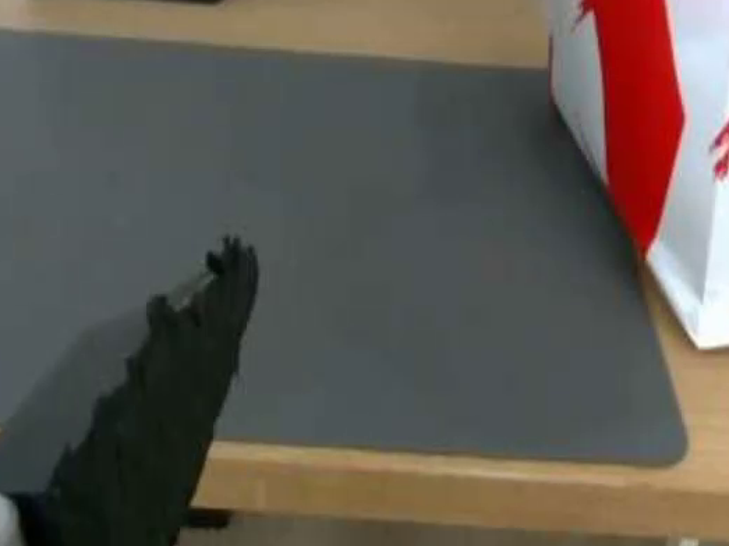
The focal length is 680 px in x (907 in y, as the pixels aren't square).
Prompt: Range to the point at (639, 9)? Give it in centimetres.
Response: About 29.3 centimetres.

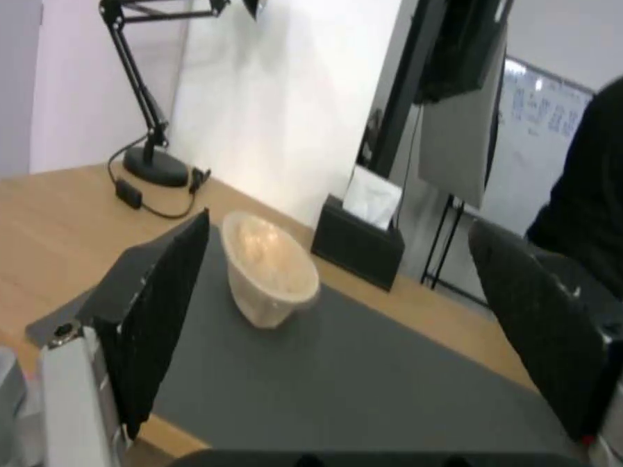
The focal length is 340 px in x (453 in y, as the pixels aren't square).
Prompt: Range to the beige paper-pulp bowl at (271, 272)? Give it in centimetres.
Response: About 56.7 centimetres.

